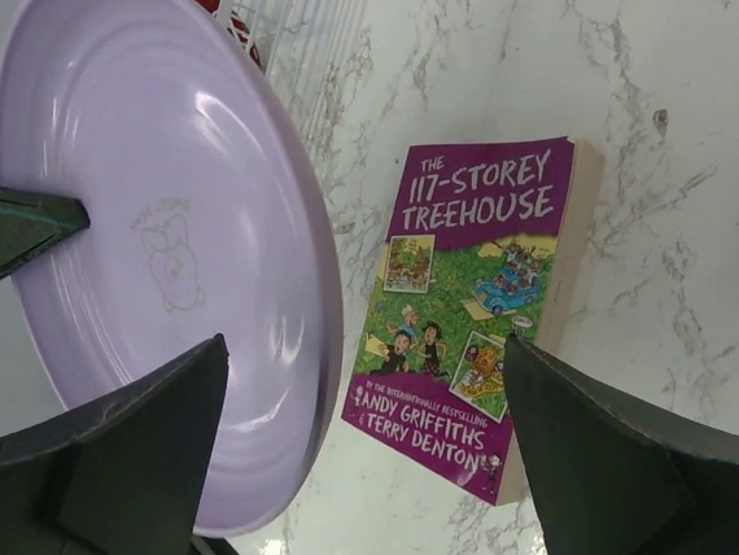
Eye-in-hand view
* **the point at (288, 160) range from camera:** 12 cm
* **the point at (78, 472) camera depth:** 7 cm
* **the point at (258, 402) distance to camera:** 18 cm
